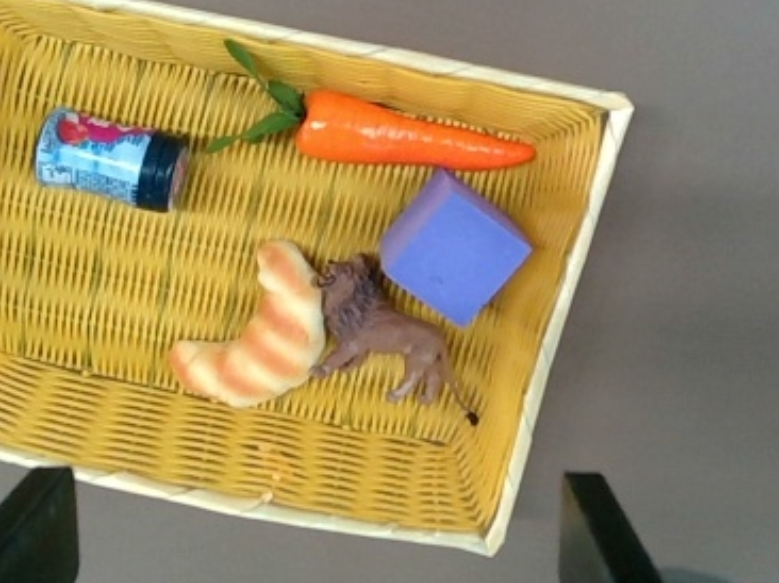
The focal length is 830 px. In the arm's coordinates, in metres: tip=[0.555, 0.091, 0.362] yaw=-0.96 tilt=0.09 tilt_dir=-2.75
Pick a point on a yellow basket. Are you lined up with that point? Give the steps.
Yellow basket: at (43, 303)
Going straight down, the gripper lands at: (369, 167)
Gap right in the image ≈ -0.218 m
Gap up in the image ≈ -0.089 m
Image right, in the arm's axes = (cos(yaw), sin(yaw)) = (cos(-0.96), sin(-0.96)) = (0.574, -0.819)
Image up, in the arm's axes = (-sin(yaw), cos(yaw)) = (0.819, 0.574)
Move = gap right × image right + gap up × image up = -0.218 × (0.574, -0.819) + (-0.089) × (0.819, 0.574) = (-0.198, 0.127) m
Goal = tip + move = (0.555, 0.091) + (-0.198, 0.127) = (0.357, 0.218) m
Length of the move = √((-0.198)² + 0.127²) = 0.235 m
Lined up (within 0.02 m)? 0.235 ≥ 0.02, so no
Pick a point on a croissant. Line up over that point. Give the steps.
Croissant: at (252, 369)
Going straight down, the gripper lands at: (369, 167)
Gap right in the image ≈ -0.075 m
Gap up in the image ≈ -0.122 m
Image right, in the arm's axes = (cos(yaw), sin(yaw)) = (cos(-0.96), sin(-0.96)) = (0.574, -0.819)
Image up, in the arm's axes = (-sin(yaw), cos(yaw)) = (0.819, 0.574)
Move = gap right × image right + gap up × image up = -0.075 × (0.574, -0.819) + (-0.122) × (0.819, 0.574) = (-0.143, -0.009) m
Goal = tip + move = (0.555, 0.091) + (-0.143, -0.009) = (0.412, 0.082) m
Length of the move = √((-0.143)² + (-0.009)²) = 0.143 m
Lined up already (within 0.02 m)? 0.143 ≥ 0.02, so no
